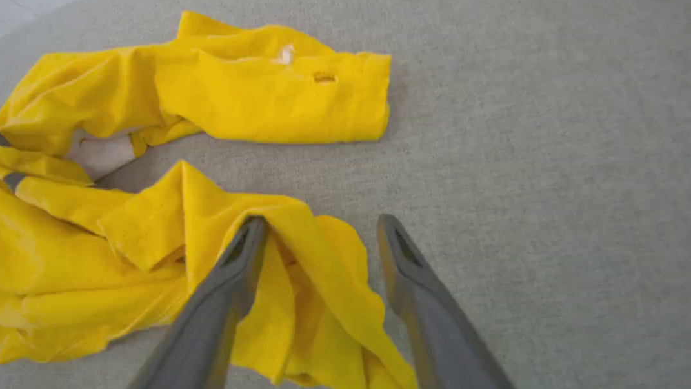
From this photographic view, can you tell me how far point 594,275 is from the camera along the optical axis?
13.3cm

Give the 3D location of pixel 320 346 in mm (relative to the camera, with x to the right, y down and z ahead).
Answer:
(-9, 56, 119)

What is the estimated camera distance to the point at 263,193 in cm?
16.6

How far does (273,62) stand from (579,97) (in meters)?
0.15

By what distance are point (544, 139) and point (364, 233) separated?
0.09 m

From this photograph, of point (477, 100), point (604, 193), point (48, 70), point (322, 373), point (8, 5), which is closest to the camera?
point (322, 373)

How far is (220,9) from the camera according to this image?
0.23 m

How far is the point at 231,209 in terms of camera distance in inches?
4.84

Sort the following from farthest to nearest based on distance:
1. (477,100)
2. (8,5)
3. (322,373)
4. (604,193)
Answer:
(8,5)
(477,100)
(604,193)
(322,373)

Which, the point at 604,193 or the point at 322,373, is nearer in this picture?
the point at 322,373

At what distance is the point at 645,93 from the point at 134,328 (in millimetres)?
260

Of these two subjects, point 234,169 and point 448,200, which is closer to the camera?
point 448,200

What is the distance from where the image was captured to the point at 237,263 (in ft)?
0.28

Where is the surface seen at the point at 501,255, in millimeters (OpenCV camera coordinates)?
(66, 26, 140)

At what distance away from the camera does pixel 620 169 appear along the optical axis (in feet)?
0.47

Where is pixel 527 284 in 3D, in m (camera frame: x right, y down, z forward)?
(0.074, 0.037, 0.136)

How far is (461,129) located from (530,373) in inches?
4.18

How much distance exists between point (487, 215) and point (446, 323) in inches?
3.35

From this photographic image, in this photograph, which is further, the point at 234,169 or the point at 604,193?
the point at 234,169

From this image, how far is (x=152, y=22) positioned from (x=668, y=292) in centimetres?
35.7

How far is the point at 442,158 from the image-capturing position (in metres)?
0.15

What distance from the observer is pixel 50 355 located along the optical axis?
0.15m

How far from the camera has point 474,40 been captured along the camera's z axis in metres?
0.17
